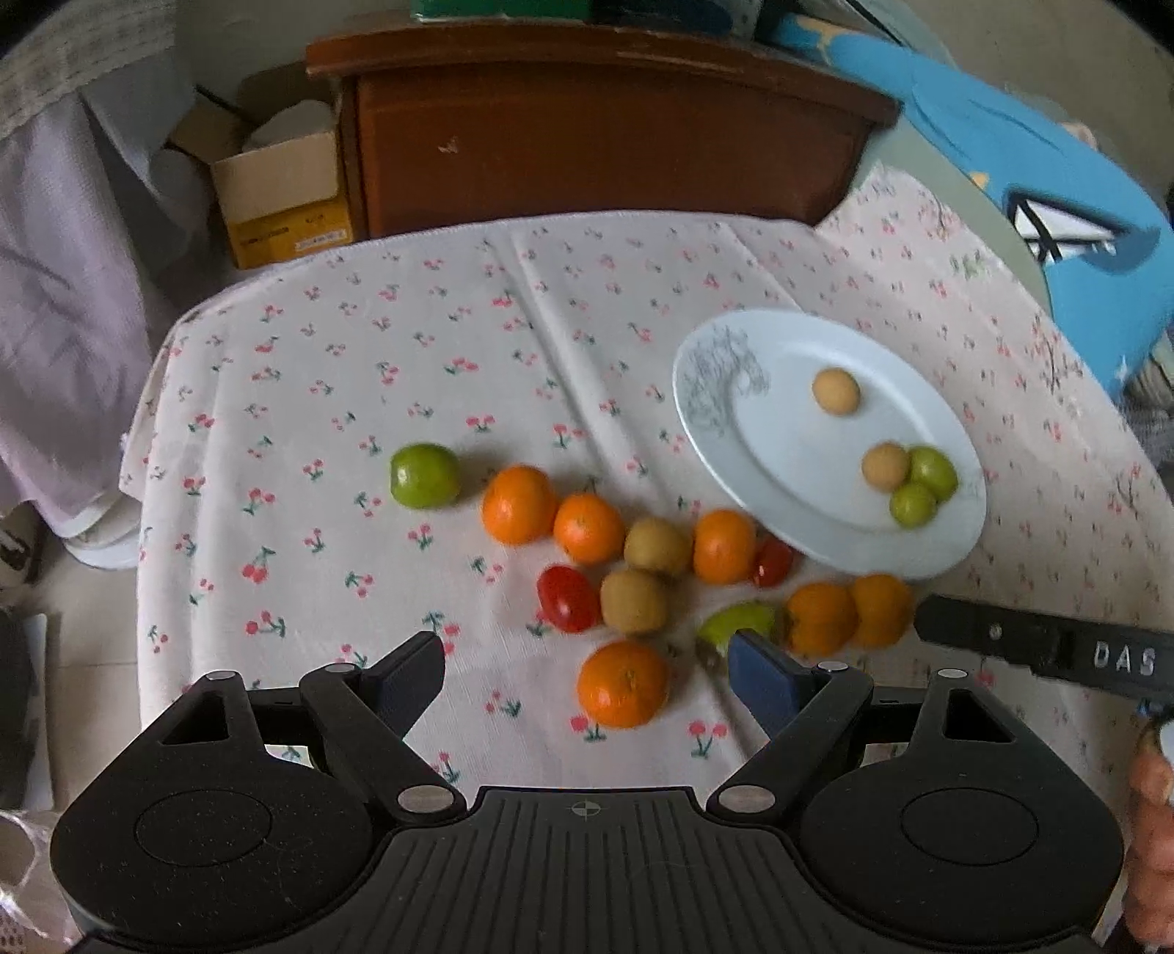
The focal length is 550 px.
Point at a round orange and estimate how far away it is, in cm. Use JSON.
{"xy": [621, 687], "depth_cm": 17.5}
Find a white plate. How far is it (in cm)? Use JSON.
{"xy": [784, 459], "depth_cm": 26.9}
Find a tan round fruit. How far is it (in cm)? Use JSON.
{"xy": [886, 465], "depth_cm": 25.0}
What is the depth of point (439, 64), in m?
0.257
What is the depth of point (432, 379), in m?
0.278
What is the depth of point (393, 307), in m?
0.309
